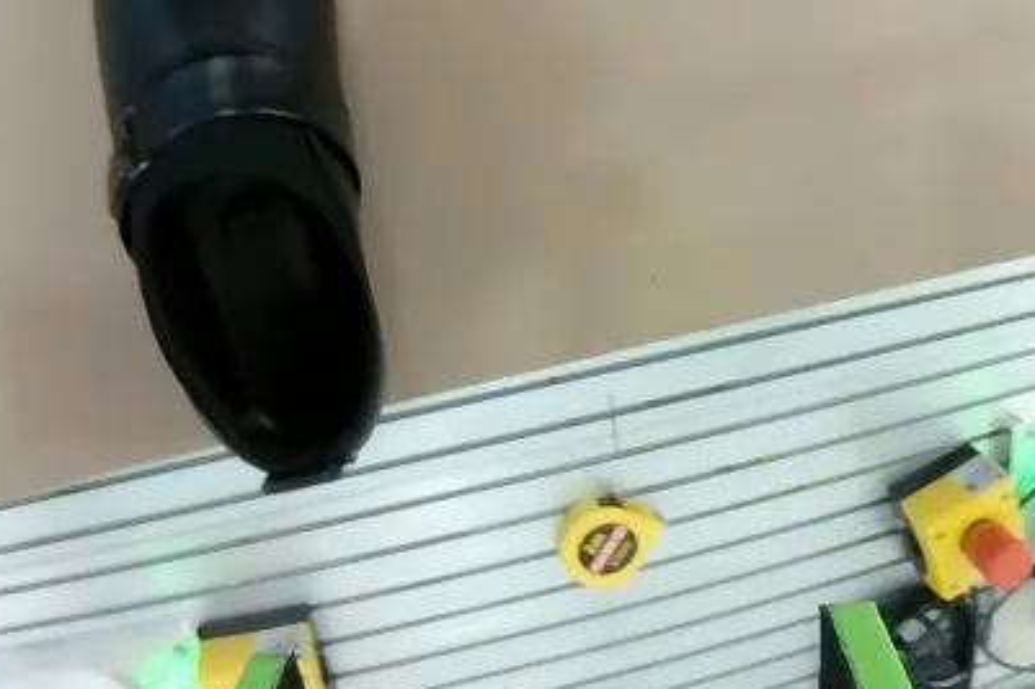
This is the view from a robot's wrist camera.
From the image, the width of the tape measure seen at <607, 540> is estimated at 2.5 in.
